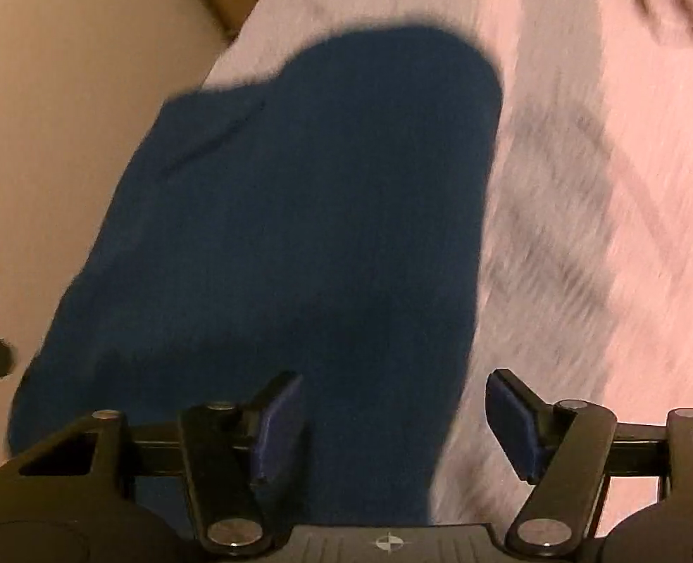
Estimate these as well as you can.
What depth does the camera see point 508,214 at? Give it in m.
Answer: Point 508,214 sits about 0.251 m away.
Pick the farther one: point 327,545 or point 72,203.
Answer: Point 72,203, it's more distant.
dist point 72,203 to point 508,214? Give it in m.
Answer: About 1.078 m apart.
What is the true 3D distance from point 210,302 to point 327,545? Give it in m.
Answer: The distance is about 0.226 m.
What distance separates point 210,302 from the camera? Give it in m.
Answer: 0.272 m, roughly.
